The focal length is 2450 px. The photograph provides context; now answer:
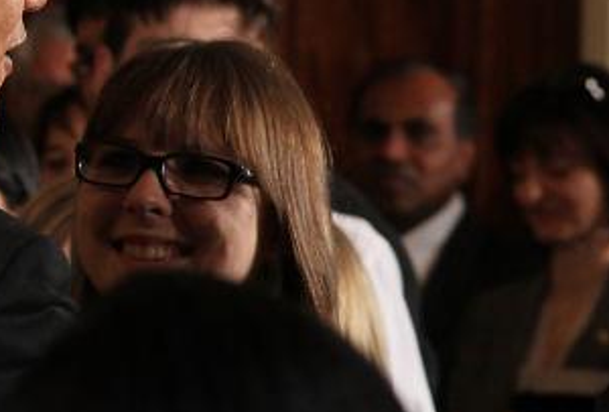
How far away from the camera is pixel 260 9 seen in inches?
169

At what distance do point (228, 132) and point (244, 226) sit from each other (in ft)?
0.39

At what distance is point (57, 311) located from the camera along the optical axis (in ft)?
7.32

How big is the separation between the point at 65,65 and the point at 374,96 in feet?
2.32

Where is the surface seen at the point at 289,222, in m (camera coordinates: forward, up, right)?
(3.13, -0.02, -0.02)

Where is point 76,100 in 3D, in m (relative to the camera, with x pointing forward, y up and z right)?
(4.81, 0.21, -0.44)

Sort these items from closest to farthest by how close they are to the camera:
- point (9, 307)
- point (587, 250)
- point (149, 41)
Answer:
point (9, 307) < point (149, 41) < point (587, 250)

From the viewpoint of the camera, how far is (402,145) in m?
5.57

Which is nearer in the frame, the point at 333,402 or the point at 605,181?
the point at 333,402

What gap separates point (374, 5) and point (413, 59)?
31 cm

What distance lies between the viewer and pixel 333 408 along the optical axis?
143 cm

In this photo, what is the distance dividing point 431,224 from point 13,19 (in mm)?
2997

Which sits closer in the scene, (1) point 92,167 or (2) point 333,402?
(2) point 333,402

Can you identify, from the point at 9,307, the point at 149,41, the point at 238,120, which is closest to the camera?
the point at 9,307

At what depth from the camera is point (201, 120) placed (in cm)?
312

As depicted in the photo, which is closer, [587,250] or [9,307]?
[9,307]

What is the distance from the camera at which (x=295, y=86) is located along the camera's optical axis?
3.22 m

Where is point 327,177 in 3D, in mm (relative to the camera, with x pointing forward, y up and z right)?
(3326, 39, 32)

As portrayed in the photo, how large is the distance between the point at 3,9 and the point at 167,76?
60 centimetres

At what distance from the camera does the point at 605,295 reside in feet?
15.6

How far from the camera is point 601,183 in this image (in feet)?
16.4

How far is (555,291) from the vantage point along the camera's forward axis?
4.91 metres

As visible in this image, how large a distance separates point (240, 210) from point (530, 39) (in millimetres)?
2877
